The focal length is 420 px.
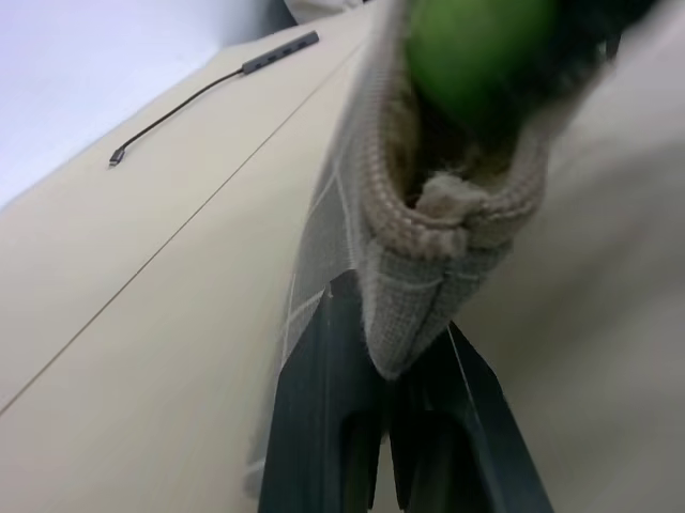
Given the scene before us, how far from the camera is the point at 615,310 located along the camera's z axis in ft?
0.445

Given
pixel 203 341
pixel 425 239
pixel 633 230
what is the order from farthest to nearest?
pixel 203 341 → pixel 633 230 → pixel 425 239

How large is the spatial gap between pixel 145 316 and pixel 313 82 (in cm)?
31.4

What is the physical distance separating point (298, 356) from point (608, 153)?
0.196 meters

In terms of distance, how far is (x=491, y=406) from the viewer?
61mm

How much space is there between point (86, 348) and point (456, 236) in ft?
0.791

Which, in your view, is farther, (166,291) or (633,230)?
(166,291)

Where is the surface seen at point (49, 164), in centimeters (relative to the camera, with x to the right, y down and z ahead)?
(-39.7, -13.2, 57.9)

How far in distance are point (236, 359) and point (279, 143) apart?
215 millimetres

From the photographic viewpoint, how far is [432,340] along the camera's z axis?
2.51 inches

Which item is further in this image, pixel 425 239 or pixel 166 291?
pixel 166 291

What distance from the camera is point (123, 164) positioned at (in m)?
0.478

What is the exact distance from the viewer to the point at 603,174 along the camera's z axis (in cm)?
18.5

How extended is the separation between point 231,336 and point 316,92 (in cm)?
29.8

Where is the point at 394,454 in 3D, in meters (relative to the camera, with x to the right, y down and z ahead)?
(0.009, 0.032, 0.069)

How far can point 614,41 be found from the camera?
0.074 metres

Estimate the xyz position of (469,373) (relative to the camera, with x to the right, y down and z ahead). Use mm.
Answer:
(20, 18, 64)

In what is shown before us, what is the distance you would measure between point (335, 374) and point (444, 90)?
4.7cm

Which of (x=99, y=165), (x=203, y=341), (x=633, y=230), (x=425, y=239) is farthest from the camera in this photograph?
(x=99, y=165)

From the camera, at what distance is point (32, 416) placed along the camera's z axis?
20.5cm

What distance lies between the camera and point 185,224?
29.9 cm

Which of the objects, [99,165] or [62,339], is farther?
[99,165]

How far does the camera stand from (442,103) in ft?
0.222
